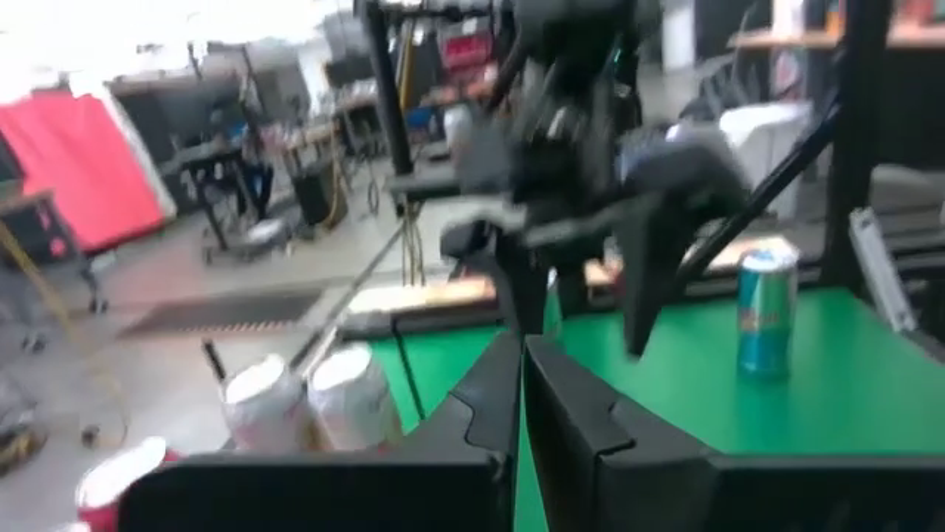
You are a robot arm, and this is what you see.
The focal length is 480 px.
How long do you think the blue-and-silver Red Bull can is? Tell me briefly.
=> About 0.138 m, I think.
